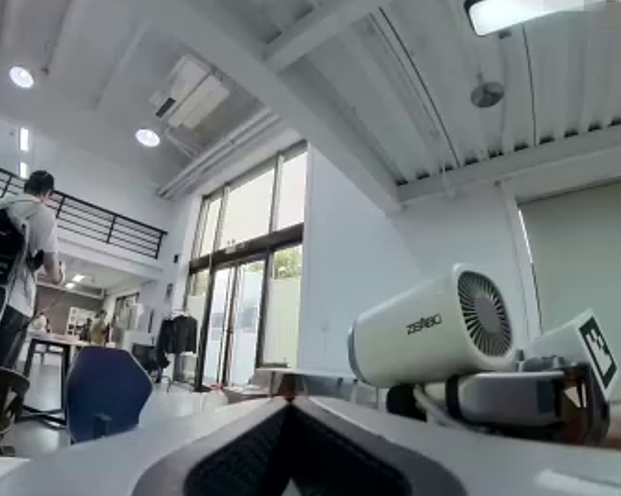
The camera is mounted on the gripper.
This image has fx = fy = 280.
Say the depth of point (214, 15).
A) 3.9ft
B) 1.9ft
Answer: A)
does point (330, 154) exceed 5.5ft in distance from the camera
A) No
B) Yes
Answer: B)
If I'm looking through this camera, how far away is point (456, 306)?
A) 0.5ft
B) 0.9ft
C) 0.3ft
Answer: A)
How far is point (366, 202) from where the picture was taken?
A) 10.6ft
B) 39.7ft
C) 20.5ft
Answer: A)
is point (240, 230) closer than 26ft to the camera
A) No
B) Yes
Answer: B)
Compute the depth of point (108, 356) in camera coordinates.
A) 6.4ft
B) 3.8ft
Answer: B)
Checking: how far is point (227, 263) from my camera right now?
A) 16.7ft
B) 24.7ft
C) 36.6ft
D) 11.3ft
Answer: A)
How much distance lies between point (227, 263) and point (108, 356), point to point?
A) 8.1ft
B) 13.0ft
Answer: B)
